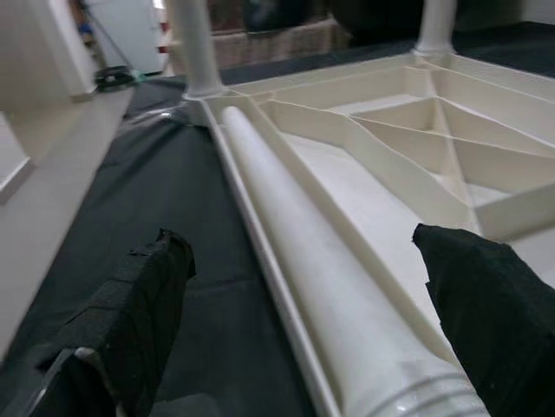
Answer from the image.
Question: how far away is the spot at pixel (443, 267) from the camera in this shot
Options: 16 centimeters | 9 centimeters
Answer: 9 centimeters

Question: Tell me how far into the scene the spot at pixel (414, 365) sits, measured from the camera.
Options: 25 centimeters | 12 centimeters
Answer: 12 centimeters

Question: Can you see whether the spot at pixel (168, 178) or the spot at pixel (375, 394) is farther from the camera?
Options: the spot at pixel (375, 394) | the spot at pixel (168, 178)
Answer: the spot at pixel (168, 178)

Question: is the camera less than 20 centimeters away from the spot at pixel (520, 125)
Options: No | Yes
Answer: No

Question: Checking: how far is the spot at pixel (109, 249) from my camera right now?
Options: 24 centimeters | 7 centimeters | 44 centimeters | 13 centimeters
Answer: 24 centimeters

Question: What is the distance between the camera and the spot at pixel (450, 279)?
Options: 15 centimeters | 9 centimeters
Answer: 9 centimeters

